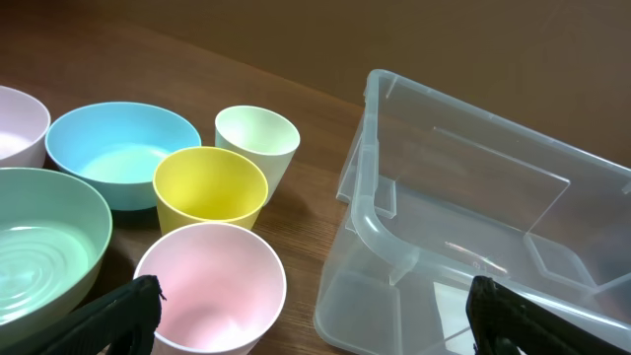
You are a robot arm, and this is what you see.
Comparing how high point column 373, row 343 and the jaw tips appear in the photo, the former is lower.
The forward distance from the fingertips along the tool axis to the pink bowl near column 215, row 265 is 8.9 cm.
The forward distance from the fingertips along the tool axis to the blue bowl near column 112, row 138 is 23.0 cm.
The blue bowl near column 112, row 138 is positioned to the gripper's left.
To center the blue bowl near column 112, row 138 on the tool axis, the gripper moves 20.2 cm left and 3.1 cm down.
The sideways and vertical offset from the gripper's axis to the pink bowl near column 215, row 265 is 6.4 cm left and 6.9 cm down.
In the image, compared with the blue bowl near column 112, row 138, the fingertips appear lower.
